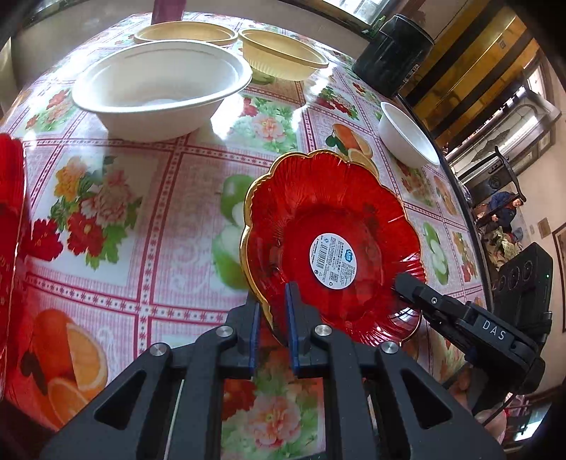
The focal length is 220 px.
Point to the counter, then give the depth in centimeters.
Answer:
(169, 255), 12.0 centimeters

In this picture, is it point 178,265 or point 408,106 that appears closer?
point 178,265

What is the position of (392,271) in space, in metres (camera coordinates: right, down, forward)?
(0.108, 0.036, 0.172)

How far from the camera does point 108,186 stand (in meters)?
0.121

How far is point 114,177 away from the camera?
4.93 inches

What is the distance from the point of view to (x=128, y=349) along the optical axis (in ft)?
0.287

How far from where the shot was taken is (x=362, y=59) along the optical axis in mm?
408

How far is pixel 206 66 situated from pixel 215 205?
15.0 centimetres

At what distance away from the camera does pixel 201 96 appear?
18.0 centimetres

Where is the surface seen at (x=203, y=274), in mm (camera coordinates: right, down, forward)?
(-40, 25, 122)

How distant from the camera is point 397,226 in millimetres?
181

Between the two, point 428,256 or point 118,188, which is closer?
point 118,188

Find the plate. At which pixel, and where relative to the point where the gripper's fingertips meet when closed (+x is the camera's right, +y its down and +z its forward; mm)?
(332,226), offset (50, -39, 44)

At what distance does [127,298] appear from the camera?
10.0 cm

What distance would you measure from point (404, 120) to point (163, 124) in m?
0.373

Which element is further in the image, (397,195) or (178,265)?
(397,195)

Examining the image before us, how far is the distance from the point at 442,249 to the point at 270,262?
0.859ft

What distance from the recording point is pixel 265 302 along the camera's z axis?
11.1cm

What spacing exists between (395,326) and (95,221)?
9.01 inches
